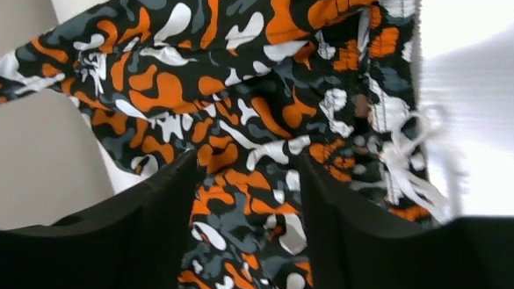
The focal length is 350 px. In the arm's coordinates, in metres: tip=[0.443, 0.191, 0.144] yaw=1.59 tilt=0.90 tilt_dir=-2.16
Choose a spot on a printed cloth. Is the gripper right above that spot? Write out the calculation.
Printed cloth: pixel (235, 38)
Spot straight below the gripper: (390, 95)
Gap right in the picture: about -0.104 m
Gap up in the picture: about 0.030 m
Picture right, in the arm's axes = (cos(yaw), sin(yaw)) = (cos(1.59), sin(1.59)) = (-0.019, 1.000)
Picture up, in the arm's axes = (-sin(yaw), cos(yaw)) = (-1.000, -0.019)
Move = gap right * picture right + gap up * picture up = -0.104 * (-0.019, 1.000) + 0.030 * (-1.000, -0.019) = (-0.028, -0.105) m
New position = tip + move = (0.443, 0.191) + (-0.028, -0.105) = (0.415, 0.086) m
Length of the move = sqrt((-0.028)^2 + (-0.105)^2) = 0.109 m
Lined up (within 0.02 m)? 0.109 >= 0.02, so no
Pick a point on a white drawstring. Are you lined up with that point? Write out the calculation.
White drawstring: pixel (407, 160)
Spot straight below the gripper: (390, 95)
Gap right in the picture: about 0.020 m
Gap up in the picture: about -0.040 m
Picture right, in the arm's axes = (cos(yaw), sin(yaw)) = (cos(1.59), sin(1.59)) = (-0.019, 1.000)
Picture up, in the arm's axes = (-sin(yaw), cos(yaw)) = (-1.000, -0.019)
Move = gap right * picture right + gap up * picture up = 0.020 * (-0.019, 1.000) + (-0.040) * (-1.000, -0.019) = (0.040, 0.021) m
New position = tip + move = (0.443, 0.191) + (0.040, 0.021) = (0.483, 0.212) m
Length of the move = sqrt(0.040^2 + 0.021^2) = 0.045 m
Lined up (within 0.02 m)? 0.045 >= 0.02, so no
